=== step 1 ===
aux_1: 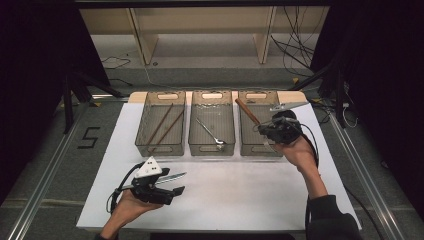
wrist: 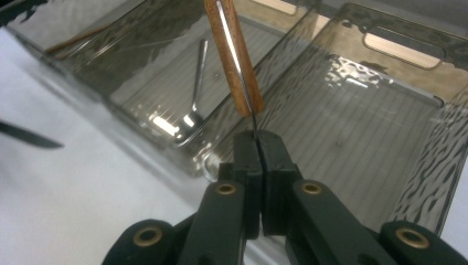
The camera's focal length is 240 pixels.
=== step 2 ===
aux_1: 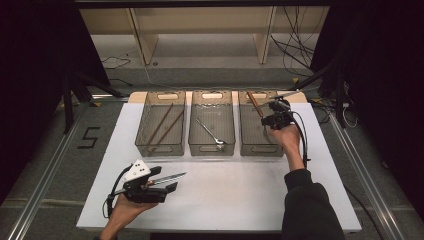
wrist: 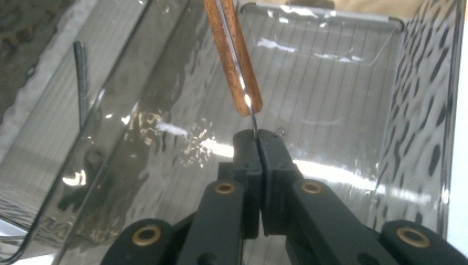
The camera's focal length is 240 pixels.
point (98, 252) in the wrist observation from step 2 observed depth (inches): 5
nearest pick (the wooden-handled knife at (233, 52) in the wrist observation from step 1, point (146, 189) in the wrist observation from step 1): wooden-handled knife at (233, 52) in the wrist observation from step 1
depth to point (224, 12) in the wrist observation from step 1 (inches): 4
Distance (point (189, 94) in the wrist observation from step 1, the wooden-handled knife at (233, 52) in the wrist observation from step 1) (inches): 9
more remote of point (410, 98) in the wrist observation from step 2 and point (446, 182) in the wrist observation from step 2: point (410, 98) in the wrist observation from step 2
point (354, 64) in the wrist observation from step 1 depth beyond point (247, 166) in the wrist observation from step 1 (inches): 10
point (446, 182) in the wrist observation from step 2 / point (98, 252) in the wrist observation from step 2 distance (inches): 7
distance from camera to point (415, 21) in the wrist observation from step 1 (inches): 10
